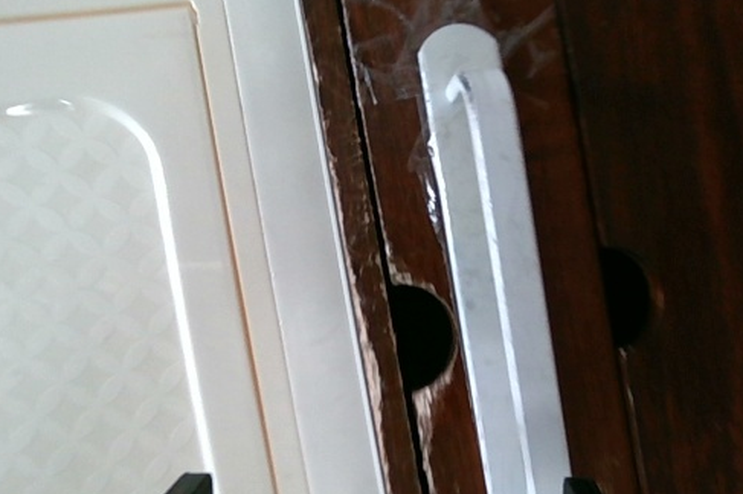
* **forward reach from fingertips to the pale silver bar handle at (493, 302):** 5cm
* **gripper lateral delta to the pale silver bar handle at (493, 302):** right by 4cm
